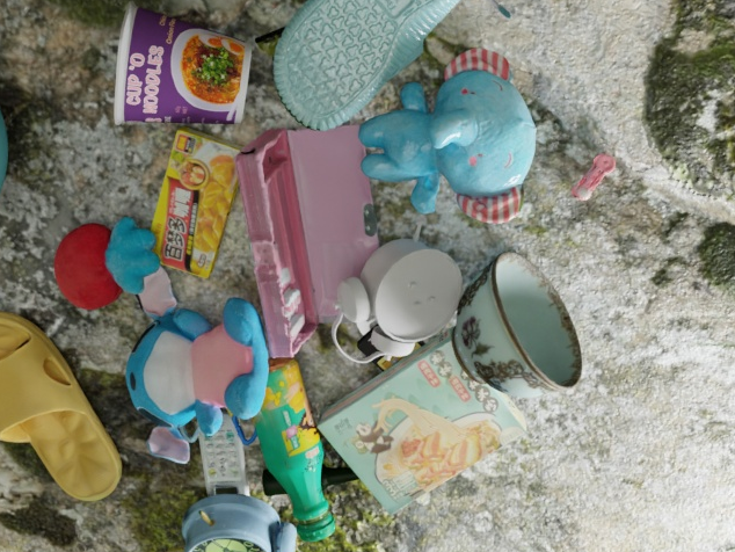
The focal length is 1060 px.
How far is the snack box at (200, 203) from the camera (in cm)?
115.1
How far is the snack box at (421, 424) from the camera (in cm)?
121.1
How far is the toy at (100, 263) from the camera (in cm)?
115.4
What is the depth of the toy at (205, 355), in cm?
115.8
